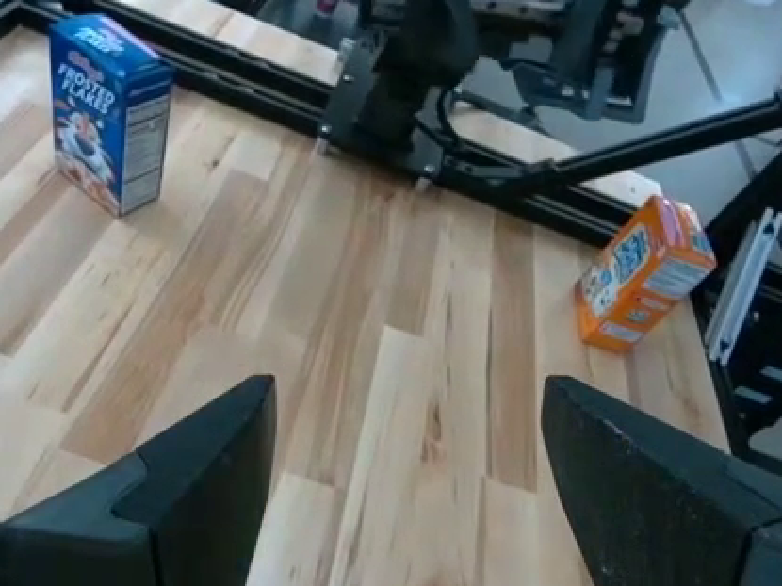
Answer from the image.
Q: Compute the depth of the blue cereal box near 114,78 in camera coordinates.
[a] 99.5 cm
[b] 62.2 cm
[c] 159.4 cm
[d] 38.8 cm
A: [d] 38.8 cm
Q: Measure longest side of the orange box near 652,264.
[a] 8.5 cm
[b] 13.3 cm
A: [b] 13.3 cm
Q: How much does the blue cereal box near 114,78 measure along its longest side?
[a] 13.5 cm
[b] 8.5 cm
A: [a] 13.5 cm
Q: How far is the orange box near 652,264 from me, looking through this camera?
[a] 7.2 cm
[b] 25.3 cm
[c] 47.4 cm
[d] 13.4 cm
A: [c] 47.4 cm
Q: Does the orange box near 652,264 measure less than 4 cm from side to side?
[a] No
[b] Yes
A: [a] No
